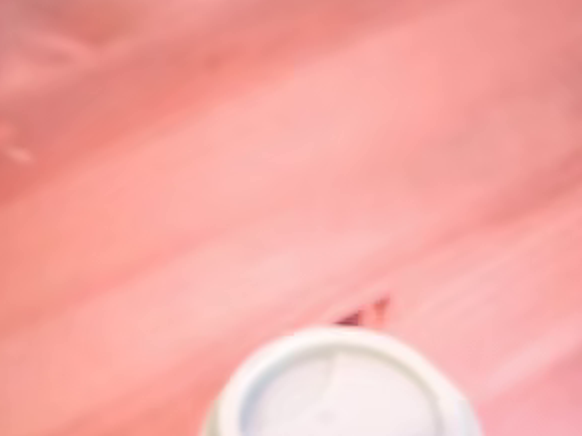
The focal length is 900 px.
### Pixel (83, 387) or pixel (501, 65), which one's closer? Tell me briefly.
Of pixel (501, 65) and pixel (83, 387), the lower depth value goes to pixel (83, 387).

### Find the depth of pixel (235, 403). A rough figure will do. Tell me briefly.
In camera coordinates, pixel (235, 403) has a depth of 4 inches.

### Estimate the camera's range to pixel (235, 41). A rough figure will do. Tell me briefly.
The camera is separated from pixel (235, 41) by 14 inches.

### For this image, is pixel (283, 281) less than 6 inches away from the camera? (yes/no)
no

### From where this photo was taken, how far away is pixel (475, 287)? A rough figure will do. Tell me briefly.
From the viewpoint of this photo, pixel (475, 287) is 12 inches away.

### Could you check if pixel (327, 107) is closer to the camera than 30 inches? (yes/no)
yes

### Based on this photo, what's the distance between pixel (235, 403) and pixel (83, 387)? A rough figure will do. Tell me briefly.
Between pixel (235, 403) and pixel (83, 387), the distance is 7 inches.

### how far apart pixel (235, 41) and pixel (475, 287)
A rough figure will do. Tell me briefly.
Straight-line distance, pixel (235, 41) to pixel (475, 287): 5 inches.

